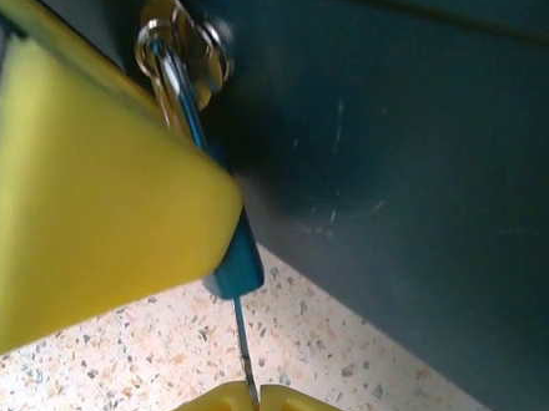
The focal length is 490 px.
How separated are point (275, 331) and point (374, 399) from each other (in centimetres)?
3.5

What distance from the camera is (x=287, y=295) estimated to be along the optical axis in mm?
154

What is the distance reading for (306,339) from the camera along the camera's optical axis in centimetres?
14.7

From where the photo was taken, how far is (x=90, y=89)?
0.05 m

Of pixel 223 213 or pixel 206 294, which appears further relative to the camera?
pixel 206 294

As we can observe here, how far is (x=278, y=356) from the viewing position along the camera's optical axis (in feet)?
0.48

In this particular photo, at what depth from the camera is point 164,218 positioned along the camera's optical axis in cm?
6.2

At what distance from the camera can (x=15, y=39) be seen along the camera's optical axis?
0.131 feet

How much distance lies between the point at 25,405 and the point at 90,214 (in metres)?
0.14

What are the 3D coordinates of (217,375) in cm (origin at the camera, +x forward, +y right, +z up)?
(14.6, -1.7, -5.2)

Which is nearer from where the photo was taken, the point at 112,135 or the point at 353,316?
the point at 112,135

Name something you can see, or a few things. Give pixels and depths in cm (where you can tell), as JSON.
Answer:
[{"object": "speckled bench", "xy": [414, 402], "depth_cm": 13.3}, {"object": "key", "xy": [243, 344]}, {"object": "padlock", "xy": [177, 45]}]

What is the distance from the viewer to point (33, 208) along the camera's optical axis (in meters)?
0.04

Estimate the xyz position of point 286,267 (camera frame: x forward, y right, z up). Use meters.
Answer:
(0.158, 0.004, -0.020)

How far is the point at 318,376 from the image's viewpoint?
141mm

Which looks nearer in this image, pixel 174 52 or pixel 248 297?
pixel 174 52
